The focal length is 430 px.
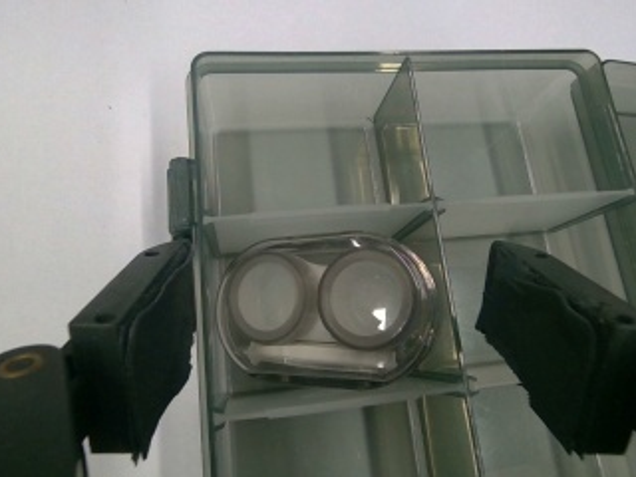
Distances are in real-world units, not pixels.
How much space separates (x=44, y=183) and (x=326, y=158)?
0.331 ft

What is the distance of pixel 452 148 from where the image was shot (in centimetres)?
17.2

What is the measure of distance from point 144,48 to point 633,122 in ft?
0.619

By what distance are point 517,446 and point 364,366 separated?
0.295 feet

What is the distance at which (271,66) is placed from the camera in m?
0.126

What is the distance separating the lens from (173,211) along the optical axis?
12.1 cm

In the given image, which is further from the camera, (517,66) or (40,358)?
(517,66)

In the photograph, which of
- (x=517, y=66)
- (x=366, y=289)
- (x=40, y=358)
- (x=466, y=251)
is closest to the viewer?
(x=40, y=358)

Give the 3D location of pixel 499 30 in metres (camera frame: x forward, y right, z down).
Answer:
(0.194, 0.081, -0.092)

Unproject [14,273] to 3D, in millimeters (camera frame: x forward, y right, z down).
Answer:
(138, -100, 12)

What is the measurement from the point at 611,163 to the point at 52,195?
186 millimetres

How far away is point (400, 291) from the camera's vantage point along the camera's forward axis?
92 mm

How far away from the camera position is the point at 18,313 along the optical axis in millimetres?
135

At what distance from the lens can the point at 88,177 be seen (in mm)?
149

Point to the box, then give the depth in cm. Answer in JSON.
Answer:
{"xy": [299, 80], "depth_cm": 13.3}

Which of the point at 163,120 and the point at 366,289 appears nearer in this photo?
the point at 366,289

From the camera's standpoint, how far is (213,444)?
9.8 centimetres

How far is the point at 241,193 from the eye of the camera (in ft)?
0.510
